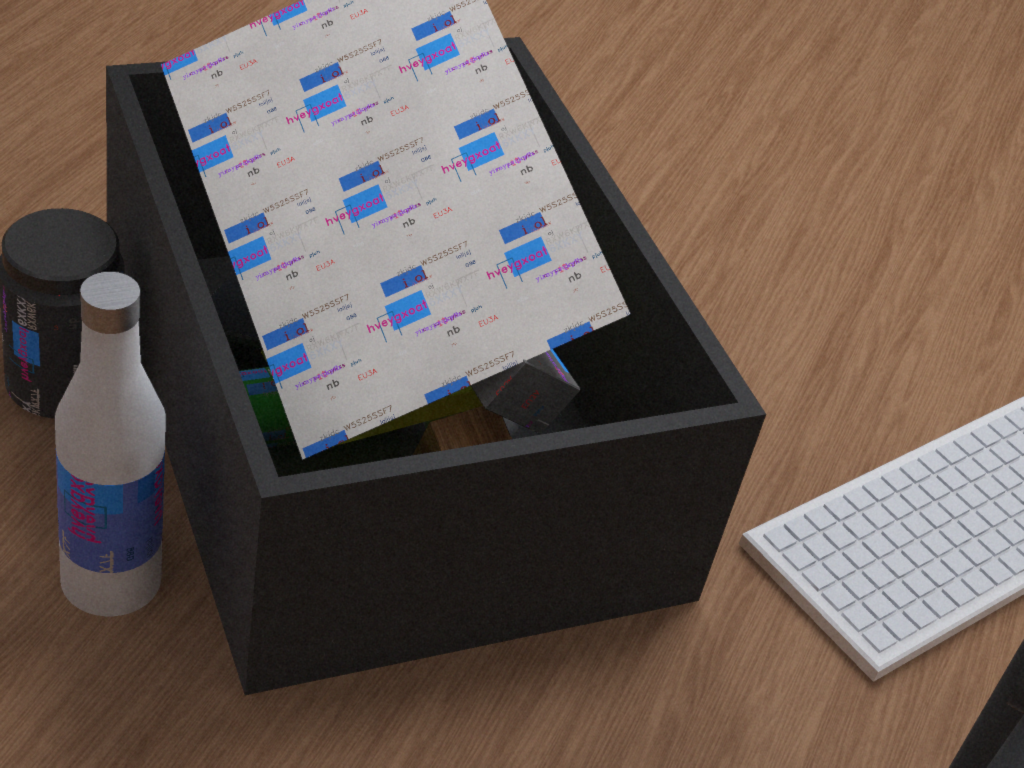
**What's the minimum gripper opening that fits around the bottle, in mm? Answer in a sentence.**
I'd estimate 58 mm.

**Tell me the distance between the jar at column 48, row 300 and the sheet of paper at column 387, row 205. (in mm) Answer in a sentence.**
I get 218 mm.

